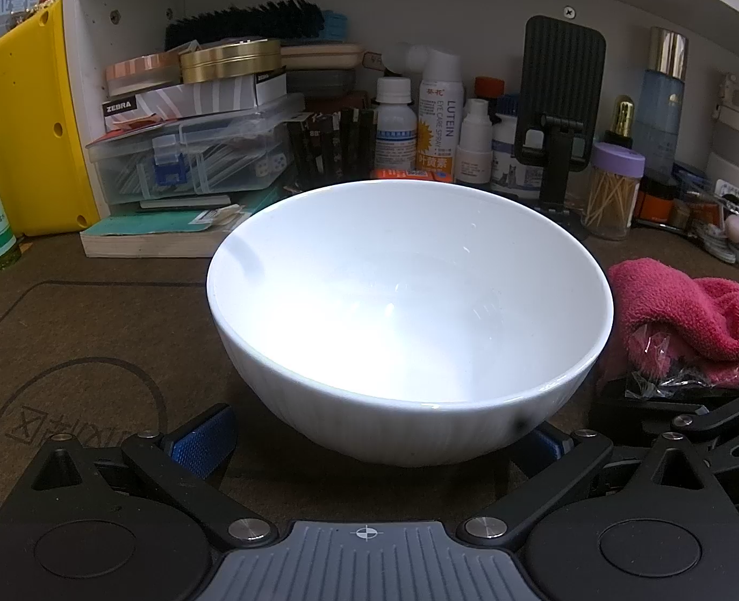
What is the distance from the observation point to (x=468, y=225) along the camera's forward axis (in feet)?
0.56

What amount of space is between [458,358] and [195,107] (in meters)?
0.25

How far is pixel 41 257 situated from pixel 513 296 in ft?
1.22

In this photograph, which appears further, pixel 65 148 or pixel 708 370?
pixel 65 148

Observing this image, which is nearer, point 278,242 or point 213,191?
point 278,242

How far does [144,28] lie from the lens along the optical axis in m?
0.28

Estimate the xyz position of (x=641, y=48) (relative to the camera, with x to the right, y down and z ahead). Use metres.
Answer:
(0.306, -0.288, 0.306)

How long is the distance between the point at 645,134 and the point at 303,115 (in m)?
0.36

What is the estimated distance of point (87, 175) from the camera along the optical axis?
27.5 cm

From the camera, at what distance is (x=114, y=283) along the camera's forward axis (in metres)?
0.23

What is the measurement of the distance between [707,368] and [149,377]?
24.9 cm

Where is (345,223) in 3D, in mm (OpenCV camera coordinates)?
(-10, -33, 171)

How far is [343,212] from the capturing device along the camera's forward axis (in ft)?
0.56

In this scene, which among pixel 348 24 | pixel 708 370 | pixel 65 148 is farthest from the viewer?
pixel 348 24

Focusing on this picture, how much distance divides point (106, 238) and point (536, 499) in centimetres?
31.3

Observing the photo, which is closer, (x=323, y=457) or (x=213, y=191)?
(x=323, y=457)

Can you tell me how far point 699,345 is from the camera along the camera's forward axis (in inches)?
4.69

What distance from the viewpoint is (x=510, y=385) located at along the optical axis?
142mm

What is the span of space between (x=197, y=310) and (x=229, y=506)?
0.17m

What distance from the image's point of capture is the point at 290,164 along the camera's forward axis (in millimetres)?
307

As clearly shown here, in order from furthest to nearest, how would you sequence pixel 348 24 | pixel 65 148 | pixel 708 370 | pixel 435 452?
pixel 348 24 → pixel 65 148 → pixel 708 370 → pixel 435 452

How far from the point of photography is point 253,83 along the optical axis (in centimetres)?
24.8

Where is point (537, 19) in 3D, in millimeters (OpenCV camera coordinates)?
(119, -201, 215)
